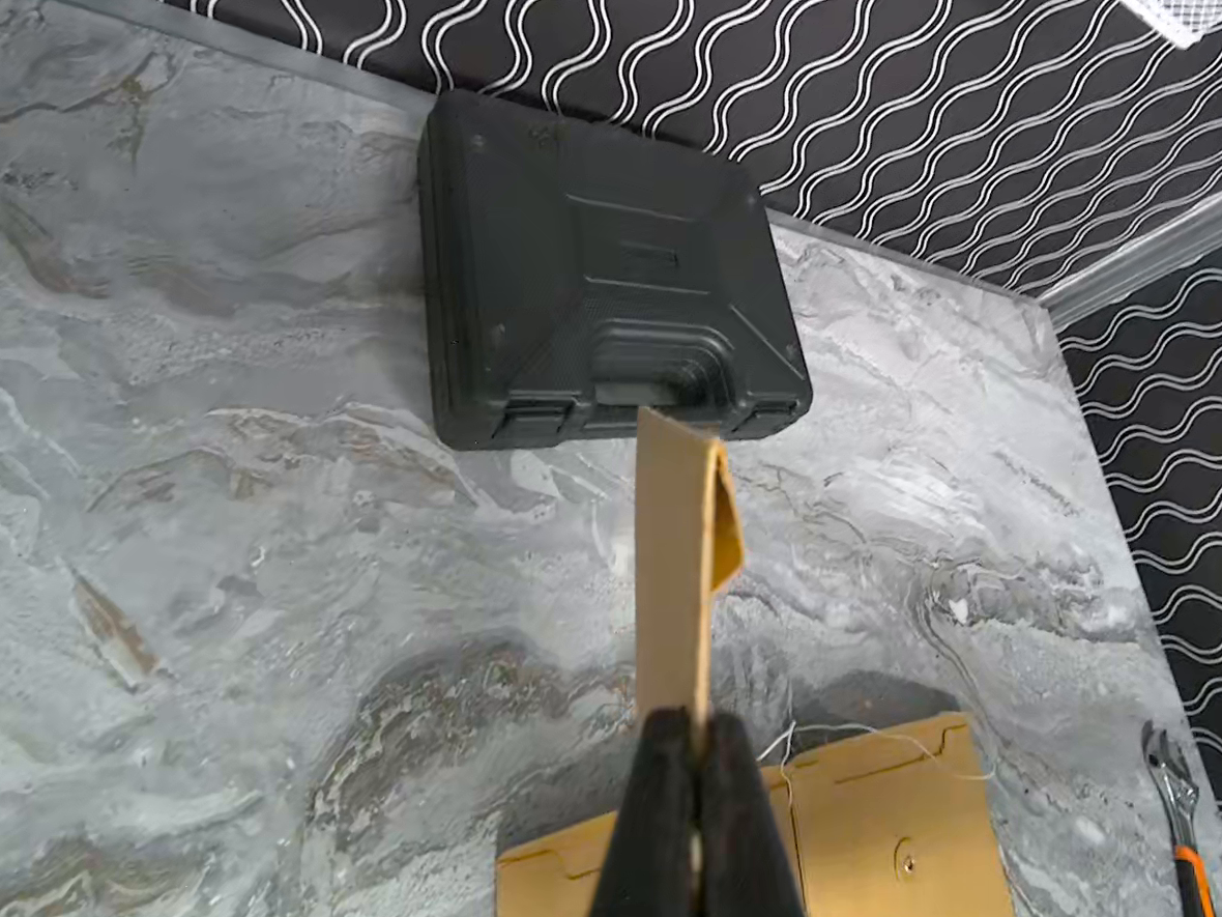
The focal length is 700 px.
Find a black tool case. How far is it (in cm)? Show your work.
Location: (599, 249)
Edge pixels: (608, 126), (621, 435)
Apparent size = √((621 − 608)² + (435 − 126)²) = 309 px
Actual size ≈ 18.5 cm
Depth = focal length × actual size ÷ apparent size = 700 × 18.5 ÷ 309 = 41.9 cm
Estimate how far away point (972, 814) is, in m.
0.469
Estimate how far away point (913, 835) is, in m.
0.438
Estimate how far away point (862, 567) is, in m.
0.507
